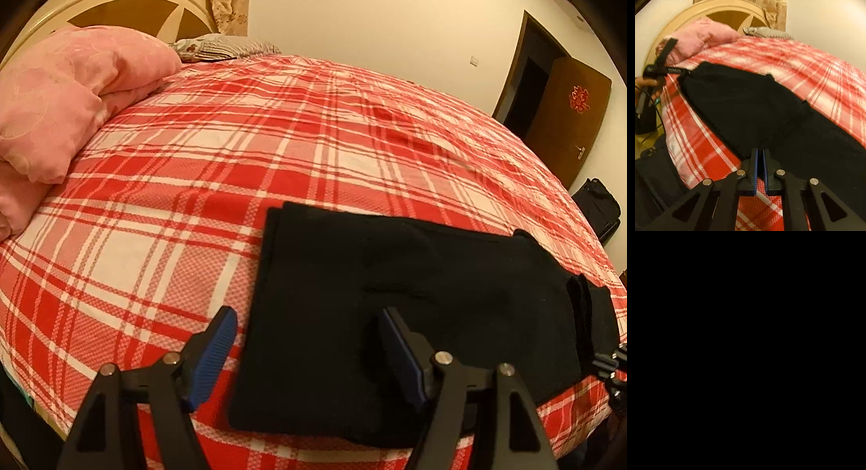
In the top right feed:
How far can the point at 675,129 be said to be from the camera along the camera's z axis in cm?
19.3

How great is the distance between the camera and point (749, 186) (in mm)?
64

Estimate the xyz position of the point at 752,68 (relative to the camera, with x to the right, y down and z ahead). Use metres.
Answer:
(0.005, -0.144, 0.316)

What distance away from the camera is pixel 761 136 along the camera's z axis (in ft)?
0.50

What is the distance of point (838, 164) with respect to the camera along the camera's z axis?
10.8 centimetres

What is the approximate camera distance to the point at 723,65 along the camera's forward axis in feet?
0.98

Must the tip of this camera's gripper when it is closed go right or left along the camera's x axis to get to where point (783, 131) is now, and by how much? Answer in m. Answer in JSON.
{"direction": "right", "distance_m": 0.038}

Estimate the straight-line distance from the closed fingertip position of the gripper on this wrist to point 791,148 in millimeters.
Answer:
49

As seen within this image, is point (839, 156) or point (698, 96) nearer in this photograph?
point (839, 156)

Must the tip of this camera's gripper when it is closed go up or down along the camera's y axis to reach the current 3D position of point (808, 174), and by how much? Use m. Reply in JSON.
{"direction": "down", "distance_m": 0.032}

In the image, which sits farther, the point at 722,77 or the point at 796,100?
the point at 722,77

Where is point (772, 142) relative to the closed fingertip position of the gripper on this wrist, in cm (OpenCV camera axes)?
(2.0, -0.7, 1.9)

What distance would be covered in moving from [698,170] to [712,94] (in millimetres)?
153

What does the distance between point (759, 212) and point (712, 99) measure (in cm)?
21.0

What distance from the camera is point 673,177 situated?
133 mm

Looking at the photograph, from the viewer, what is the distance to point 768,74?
0.25 m

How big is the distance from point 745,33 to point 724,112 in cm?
131.6

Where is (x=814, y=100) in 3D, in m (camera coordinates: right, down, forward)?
(0.149, -0.037, 0.223)

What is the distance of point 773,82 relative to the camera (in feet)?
0.72

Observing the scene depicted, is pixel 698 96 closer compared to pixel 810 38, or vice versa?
pixel 698 96

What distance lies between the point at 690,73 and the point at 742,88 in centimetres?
17.0

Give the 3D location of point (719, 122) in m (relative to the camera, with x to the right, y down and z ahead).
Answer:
(-0.051, 0.011, 0.177)

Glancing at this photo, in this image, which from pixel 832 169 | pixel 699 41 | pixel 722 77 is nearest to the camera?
pixel 832 169

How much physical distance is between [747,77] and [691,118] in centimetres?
15.1

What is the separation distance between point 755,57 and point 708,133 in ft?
1.19

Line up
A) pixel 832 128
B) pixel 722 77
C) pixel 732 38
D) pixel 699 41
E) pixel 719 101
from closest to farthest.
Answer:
1. pixel 832 128
2. pixel 719 101
3. pixel 722 77
4. pixel 699 41
5. pixel 732 38

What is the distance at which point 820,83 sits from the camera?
28.5cm
